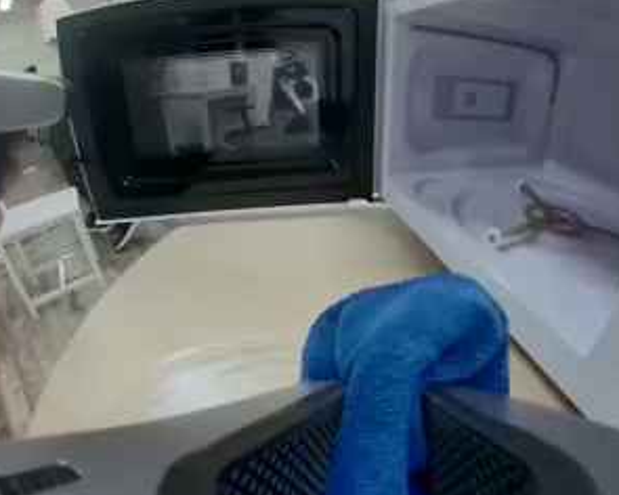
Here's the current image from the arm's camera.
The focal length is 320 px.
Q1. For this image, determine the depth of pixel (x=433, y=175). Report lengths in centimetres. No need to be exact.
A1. approx. 36 cm

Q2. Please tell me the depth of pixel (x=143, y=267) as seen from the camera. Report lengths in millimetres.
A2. approx. 322 mm

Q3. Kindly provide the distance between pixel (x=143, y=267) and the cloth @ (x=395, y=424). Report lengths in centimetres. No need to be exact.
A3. approx. 31 cm

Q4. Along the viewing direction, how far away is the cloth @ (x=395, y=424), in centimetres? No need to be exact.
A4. approx. 9 cm

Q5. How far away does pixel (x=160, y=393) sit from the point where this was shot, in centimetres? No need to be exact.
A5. approx. 19 cm

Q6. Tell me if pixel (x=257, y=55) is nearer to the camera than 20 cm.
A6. no

